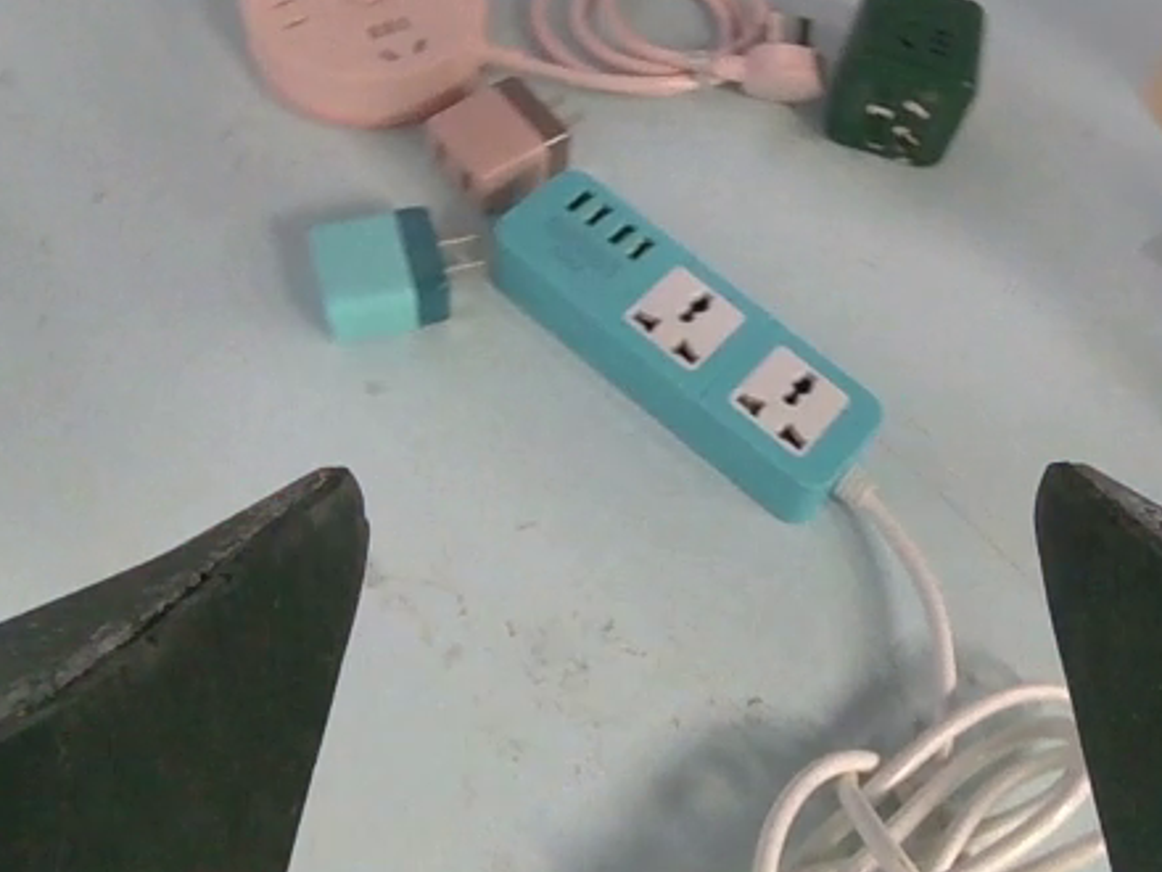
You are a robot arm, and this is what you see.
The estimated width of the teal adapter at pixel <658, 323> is 0.057 m.
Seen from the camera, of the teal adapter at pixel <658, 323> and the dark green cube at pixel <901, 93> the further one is the dark green cube.
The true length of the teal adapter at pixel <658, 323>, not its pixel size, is 0.160 m.
